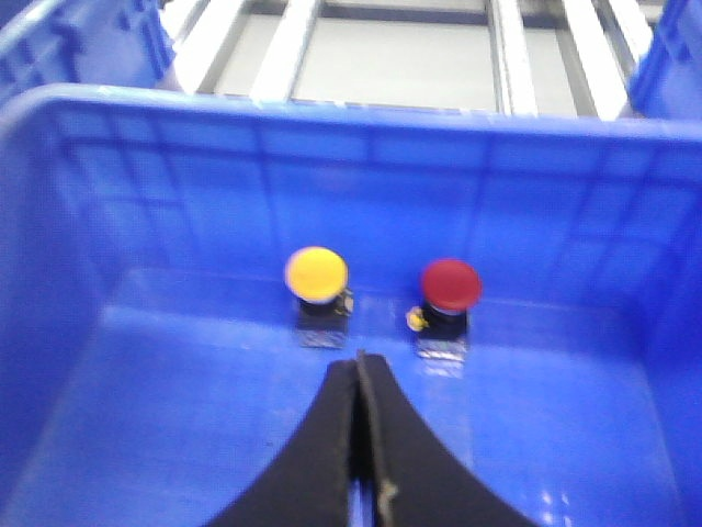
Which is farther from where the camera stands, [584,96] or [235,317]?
[584,96]

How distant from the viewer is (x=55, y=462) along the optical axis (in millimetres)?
324

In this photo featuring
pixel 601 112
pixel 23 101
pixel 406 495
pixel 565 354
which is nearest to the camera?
pixel 406 495

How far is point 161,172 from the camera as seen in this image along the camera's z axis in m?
0.348

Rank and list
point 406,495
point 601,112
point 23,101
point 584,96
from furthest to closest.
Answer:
point 584,96, point 601,112, point 23,101, point 406,495

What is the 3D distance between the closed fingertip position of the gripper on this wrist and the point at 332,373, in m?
0.015

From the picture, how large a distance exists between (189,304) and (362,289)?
0.131 metres

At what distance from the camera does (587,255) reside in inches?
13.99

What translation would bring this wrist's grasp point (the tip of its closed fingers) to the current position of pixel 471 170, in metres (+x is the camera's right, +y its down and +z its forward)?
(0.067, -0.079, 0.197)

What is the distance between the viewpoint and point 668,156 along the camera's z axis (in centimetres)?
29.4

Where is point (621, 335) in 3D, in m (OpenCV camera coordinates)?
(0.188, 0.059, 0.382)

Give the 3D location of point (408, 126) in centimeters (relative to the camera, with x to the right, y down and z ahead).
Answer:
(2.9, -6.9, 29.7)

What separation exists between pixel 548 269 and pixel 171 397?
267 mm

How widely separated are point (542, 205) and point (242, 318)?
0.223 m

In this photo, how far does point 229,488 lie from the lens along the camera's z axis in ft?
1.021

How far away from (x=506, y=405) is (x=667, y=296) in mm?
122

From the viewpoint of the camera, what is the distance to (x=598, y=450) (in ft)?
1.080

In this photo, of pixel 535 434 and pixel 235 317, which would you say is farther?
pixel 235 317

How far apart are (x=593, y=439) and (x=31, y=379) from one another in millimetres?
344

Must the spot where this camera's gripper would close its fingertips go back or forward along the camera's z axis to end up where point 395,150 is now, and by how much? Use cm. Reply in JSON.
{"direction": "forward", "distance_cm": 19.3}

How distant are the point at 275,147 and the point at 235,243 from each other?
99mm

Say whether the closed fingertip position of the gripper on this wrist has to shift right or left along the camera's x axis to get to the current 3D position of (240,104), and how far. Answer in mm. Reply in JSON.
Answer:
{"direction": "left", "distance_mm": 66}

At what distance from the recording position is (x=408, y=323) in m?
0.394

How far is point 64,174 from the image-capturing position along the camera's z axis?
0.341 m

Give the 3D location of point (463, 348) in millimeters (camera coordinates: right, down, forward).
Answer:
(73, 65, 361)

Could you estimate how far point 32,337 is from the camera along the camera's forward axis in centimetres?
32.5

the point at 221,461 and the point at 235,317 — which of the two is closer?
the point at 221,461
